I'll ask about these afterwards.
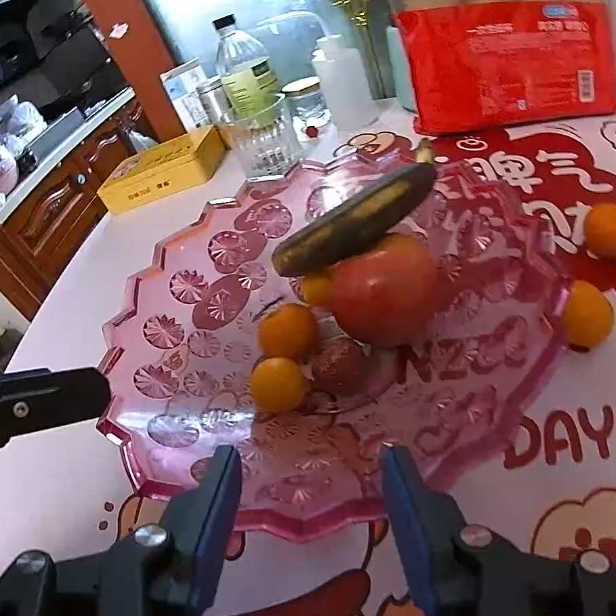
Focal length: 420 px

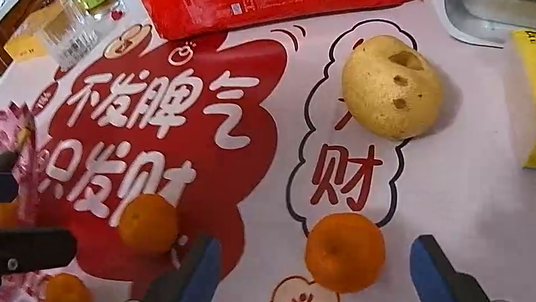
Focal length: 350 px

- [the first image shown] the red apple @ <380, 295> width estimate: 67 millimetres.
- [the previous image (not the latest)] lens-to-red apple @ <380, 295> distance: 218 millimetres.
